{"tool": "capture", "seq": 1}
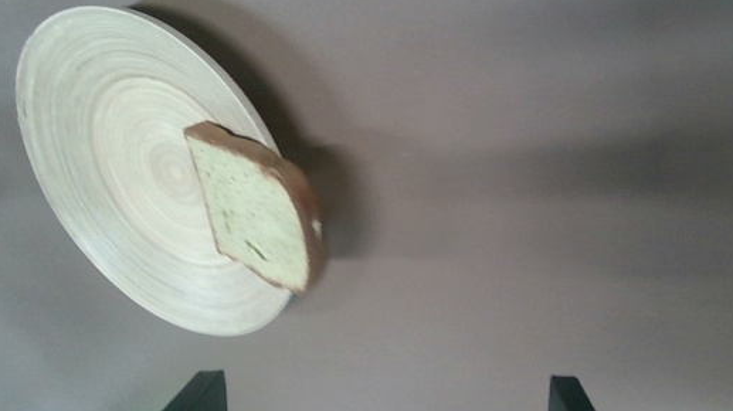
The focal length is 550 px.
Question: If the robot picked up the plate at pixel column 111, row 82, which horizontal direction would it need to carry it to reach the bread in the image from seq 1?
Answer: right

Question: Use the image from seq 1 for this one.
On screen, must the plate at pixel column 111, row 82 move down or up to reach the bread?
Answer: down

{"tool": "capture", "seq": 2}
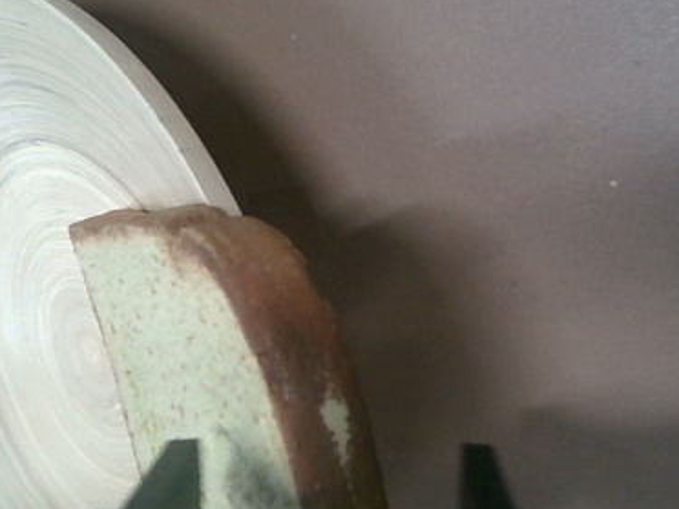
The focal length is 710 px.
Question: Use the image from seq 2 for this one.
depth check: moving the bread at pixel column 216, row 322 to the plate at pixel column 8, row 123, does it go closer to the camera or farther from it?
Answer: farther

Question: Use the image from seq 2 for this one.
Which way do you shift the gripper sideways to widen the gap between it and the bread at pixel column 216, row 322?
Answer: right

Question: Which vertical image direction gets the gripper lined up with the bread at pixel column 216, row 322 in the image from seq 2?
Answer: up

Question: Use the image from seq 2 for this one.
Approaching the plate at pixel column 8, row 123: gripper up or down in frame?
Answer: up

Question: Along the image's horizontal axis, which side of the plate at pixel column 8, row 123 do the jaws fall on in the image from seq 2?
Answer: right

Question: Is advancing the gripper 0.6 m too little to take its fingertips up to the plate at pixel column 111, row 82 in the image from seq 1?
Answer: no

